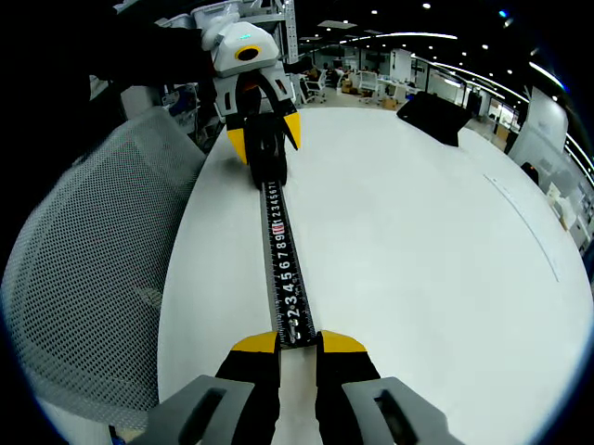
Of the spot at pixel x=231, y=87 and the spot at pixel x=362, y=129, the more distant from the viewpoint is the spot at pixel x=362, y=129.
From where the picture was taken, the spot at pixel x=394, y=105 is about 265 centimeters away.
Seen from the camera, the spot at pixel x=285, y=147 lies at a depth of 32 centimeters.
The picture puts the spot at pixel x=175, y=168 at a depth of 26 centimeters.
Comparing the spot at pixel x=398, y=98 with the spot at pixel x=451, y=177, the nearer to the camera is the spot at pixel x=451, y=177.
